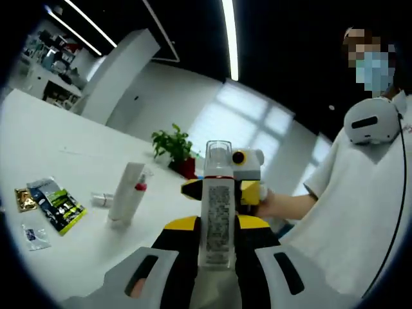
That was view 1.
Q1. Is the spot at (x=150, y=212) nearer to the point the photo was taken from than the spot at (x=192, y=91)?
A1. yes

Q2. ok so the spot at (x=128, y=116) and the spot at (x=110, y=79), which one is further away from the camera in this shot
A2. The more distant is the spot at (x=128, y=116).

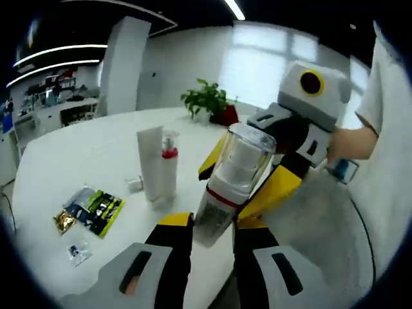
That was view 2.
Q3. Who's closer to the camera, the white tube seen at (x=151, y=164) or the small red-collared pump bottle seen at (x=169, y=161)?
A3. I'd say the white tube.

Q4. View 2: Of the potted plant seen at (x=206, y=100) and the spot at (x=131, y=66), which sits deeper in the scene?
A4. the spot at (x=131, y=66)

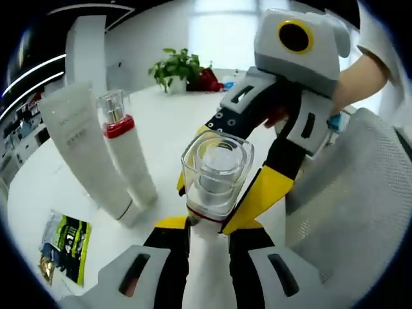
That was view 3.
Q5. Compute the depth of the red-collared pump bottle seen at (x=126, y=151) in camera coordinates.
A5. Approximately 0.13 m.

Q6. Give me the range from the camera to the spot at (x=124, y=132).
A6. Approximately 0.13 m.

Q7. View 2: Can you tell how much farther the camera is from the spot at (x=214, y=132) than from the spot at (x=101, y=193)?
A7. 0.65 m behind.

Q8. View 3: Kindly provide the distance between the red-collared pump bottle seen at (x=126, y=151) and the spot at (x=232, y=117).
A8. 0.12 m

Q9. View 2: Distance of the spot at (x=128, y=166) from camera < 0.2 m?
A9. no

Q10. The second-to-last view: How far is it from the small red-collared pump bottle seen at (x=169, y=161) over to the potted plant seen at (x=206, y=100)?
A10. 0.80 m

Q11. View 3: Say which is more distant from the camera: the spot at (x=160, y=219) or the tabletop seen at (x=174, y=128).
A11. Farther: the tabletop seen at (x=174, y=128)

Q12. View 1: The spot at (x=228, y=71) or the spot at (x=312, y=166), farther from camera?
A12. I'd go with the spot at (x=228, y=71).

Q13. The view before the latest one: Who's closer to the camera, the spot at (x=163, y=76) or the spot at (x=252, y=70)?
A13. I'd say the spot at (x=252, y=70).

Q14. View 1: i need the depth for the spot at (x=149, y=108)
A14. 2.88 m, roughly.

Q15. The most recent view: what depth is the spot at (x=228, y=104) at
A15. That's 0.10 m.

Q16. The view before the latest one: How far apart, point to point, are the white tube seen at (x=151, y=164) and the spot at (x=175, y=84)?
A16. It's about 3.02 m.

